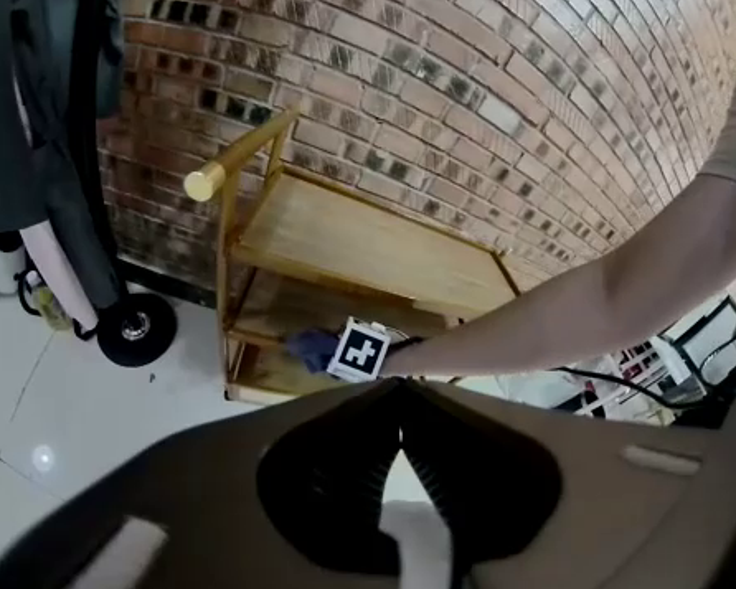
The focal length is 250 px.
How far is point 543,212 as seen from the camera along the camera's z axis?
2.196ft

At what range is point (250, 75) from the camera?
395 millimetres

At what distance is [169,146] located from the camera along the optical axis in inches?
19.31

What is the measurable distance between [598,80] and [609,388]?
1.455 meters

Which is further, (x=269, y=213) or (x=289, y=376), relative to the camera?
(x=289, y=376)

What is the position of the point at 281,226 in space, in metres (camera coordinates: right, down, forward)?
(-0.147, -0.111, 0.401)

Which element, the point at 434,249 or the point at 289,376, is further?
the point at 289,376

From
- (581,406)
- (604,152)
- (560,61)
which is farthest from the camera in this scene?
(581,406)

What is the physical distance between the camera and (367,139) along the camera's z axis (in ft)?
1.695

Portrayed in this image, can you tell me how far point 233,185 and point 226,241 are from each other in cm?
8.4

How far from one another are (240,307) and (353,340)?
11.43 inches

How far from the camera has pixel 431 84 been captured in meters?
0.419

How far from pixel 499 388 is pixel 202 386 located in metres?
1.389

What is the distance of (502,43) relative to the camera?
0.332 m

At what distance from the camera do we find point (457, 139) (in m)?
0.512

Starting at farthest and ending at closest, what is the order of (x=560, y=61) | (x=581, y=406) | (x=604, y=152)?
(x=581, y=406)
(x=604, y=152)
(x=560, y=61)

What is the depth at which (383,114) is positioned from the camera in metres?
0.473

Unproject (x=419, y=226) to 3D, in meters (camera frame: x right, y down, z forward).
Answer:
(0.133, -0.173, 0.615)

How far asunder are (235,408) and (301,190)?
716 mm

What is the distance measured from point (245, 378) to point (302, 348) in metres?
0.455

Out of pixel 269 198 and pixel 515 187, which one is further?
pixel 515 187

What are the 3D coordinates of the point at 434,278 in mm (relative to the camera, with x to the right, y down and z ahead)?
(135, -32, 492)

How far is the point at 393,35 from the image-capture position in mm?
344
